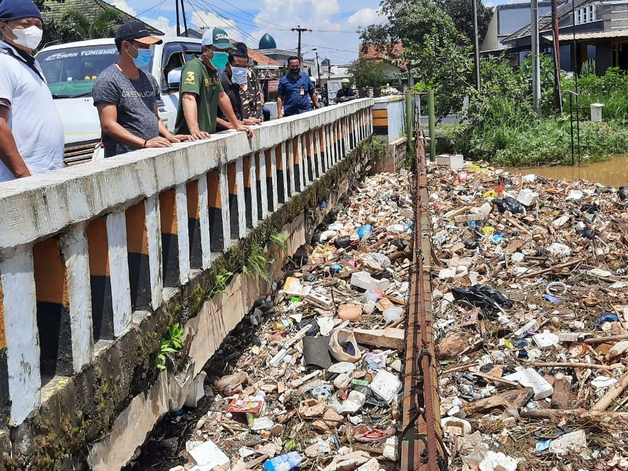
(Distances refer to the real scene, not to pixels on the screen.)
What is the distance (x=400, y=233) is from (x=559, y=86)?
35.9 ft

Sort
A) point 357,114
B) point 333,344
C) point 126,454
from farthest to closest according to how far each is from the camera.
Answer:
point 357,114, point 333,344, point 126,454

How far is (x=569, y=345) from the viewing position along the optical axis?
16.8 ft

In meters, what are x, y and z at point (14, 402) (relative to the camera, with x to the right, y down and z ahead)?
(-1.02, 0.57, 2.33)

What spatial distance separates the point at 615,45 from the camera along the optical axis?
33.2 meters

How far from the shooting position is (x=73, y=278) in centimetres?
274

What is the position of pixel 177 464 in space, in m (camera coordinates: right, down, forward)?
(-0.78, 1.31, 3.89)

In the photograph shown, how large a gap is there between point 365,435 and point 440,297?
7.78 feet

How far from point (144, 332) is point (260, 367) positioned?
1.94 metres

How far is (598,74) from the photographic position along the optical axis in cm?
3299

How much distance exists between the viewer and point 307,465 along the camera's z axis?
12.8ft

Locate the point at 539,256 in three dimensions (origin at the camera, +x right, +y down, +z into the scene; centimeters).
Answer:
(243, 23, 739)

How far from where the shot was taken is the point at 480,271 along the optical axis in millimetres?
7085

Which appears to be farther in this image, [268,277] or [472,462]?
[268,277]

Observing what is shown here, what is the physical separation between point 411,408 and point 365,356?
114cm

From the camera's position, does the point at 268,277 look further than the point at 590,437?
Yes

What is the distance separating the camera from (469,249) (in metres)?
7.98

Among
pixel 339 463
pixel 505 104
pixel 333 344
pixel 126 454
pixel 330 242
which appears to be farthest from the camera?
pixel 505 104

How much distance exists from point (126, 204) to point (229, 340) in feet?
8.40

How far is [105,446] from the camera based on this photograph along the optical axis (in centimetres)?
293

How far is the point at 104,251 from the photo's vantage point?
3057mm

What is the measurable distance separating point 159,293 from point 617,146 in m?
15.9

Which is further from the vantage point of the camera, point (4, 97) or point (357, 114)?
point (357, 114)
